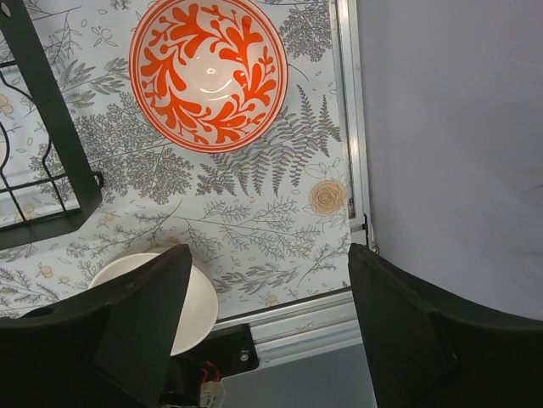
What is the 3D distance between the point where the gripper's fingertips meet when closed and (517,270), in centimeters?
16.8

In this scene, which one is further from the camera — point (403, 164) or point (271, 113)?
point (403, 164)

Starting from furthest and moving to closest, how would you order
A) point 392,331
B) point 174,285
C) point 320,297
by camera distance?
point 320,297
point 174,285
point 392,331

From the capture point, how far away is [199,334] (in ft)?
1.06

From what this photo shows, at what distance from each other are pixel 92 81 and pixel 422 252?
0.34m

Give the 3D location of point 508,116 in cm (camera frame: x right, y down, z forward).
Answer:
(13.2, -5.1, 18.4)

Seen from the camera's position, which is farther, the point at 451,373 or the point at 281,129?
the point at 281,129

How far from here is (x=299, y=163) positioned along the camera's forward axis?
13.43 inches

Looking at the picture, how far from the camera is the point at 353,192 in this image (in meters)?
0.38

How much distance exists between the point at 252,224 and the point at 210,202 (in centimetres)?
5.1

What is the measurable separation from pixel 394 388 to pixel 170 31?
268 mm

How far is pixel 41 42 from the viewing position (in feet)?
0.88

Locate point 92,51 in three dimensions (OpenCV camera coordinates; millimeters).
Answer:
(-150, -130, 275)

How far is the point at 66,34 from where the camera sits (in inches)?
10.56

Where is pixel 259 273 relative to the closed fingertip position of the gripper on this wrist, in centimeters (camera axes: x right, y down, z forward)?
(-1.3, 5.6, 23.3)

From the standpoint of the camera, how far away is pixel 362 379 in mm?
477

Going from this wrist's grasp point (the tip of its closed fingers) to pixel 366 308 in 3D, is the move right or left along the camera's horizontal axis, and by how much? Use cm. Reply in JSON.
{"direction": "right", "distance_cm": 3.6}

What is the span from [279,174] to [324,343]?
0.794 ft

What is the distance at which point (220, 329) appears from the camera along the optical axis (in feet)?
1.34

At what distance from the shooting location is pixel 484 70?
19.3 cm

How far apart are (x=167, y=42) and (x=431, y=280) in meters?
0.32

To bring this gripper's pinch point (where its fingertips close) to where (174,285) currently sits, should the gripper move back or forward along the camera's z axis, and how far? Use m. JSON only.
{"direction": "back", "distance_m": 0.025}

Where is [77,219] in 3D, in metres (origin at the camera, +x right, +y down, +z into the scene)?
(-0.162, 0.010, 0.276)

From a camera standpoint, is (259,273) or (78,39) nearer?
(78,39)

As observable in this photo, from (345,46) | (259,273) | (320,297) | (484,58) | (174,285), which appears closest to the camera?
(174,285)

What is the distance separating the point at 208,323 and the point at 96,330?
0.876 ft

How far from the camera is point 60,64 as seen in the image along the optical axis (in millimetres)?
275
